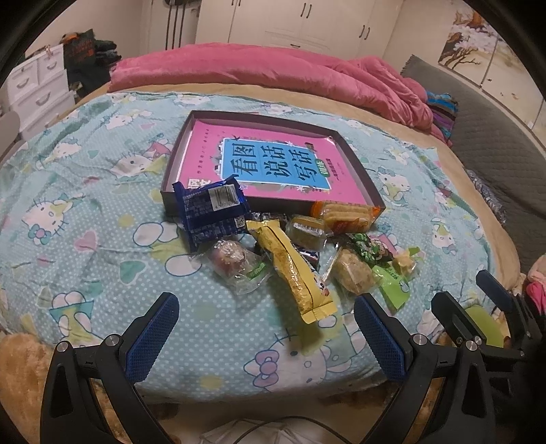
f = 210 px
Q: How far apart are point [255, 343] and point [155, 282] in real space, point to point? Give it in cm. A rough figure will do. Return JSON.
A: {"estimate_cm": 11}
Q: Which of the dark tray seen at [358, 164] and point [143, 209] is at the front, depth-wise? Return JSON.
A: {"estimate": "point [143, 209]"}
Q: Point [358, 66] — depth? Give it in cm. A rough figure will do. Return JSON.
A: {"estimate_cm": 80}
